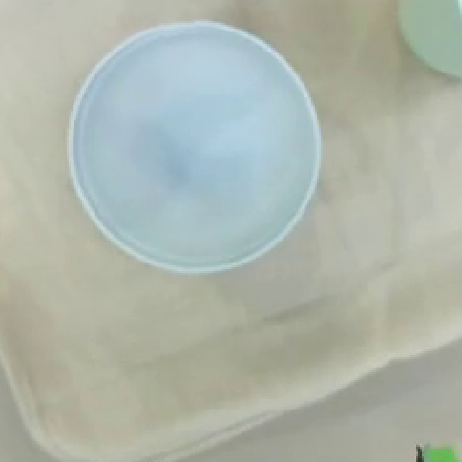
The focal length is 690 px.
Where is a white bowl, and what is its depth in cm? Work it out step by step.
Position in the image: (193, 126)
Opposite edges: (194, 21), (194, 272)
Span in the image = 272 - 21 = 251 px
Actual span: about 12.5 cm
Depth = focal length * actual span / span in the image = 690 * 12.5 / 251 = 34.4 cm
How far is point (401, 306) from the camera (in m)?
0.388
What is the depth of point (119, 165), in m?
0.339
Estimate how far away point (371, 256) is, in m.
0.377
